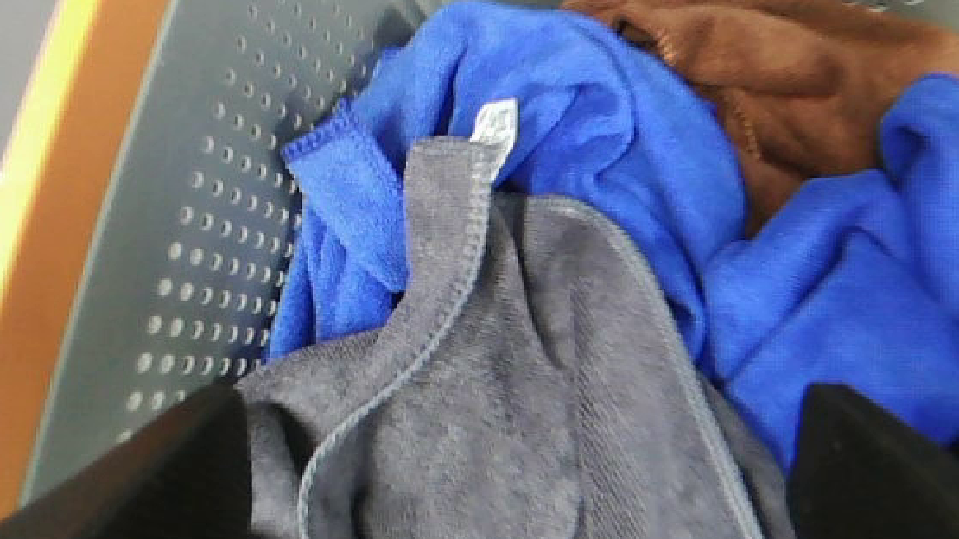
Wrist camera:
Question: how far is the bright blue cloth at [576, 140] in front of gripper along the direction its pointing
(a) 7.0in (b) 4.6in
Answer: (a)

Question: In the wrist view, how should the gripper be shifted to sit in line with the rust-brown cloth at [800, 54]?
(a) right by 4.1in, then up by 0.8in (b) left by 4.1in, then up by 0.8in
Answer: (a)

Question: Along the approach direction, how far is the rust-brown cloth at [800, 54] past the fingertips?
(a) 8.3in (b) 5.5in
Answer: (a)

